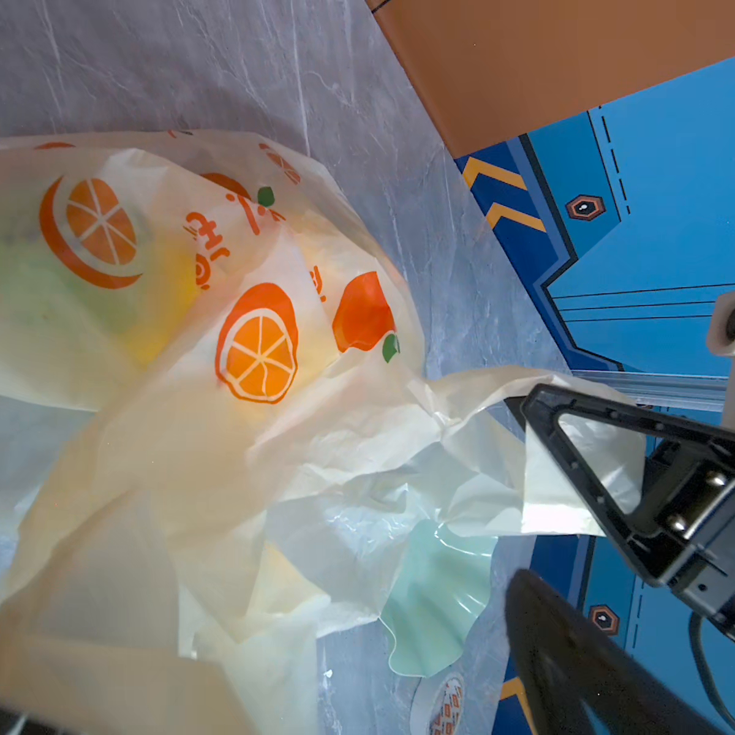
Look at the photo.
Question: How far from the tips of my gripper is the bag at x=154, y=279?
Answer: The fingertips are 14.2 cm from the bag at x=154, y=279.

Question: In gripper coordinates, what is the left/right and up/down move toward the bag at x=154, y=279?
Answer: The sideways and vertical offset from the gripper's axis to the bag at x=154, y=279 is 6.7 cm to the left and 3.6 cm up.

